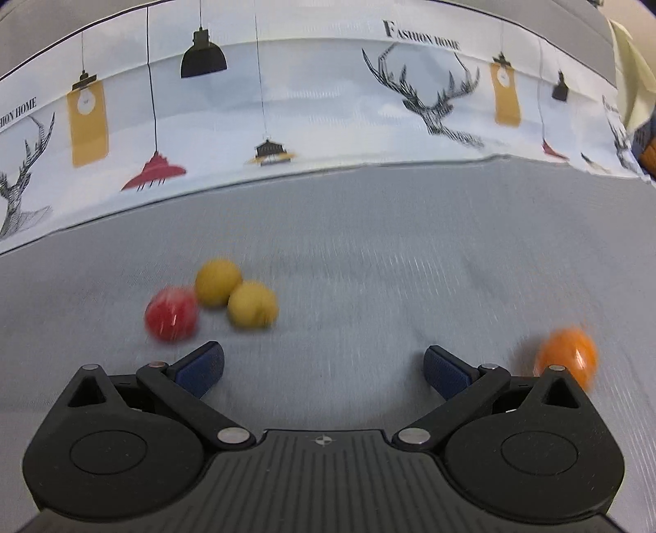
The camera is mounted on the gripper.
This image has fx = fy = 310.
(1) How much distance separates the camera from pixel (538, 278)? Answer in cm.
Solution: 17.9
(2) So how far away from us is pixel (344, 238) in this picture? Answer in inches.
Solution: 8.3
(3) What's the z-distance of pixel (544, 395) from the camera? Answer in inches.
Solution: 2.5
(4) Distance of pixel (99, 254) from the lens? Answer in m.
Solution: 0.201
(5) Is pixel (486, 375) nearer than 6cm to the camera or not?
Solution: No
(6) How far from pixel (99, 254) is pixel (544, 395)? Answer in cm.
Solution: 28.5
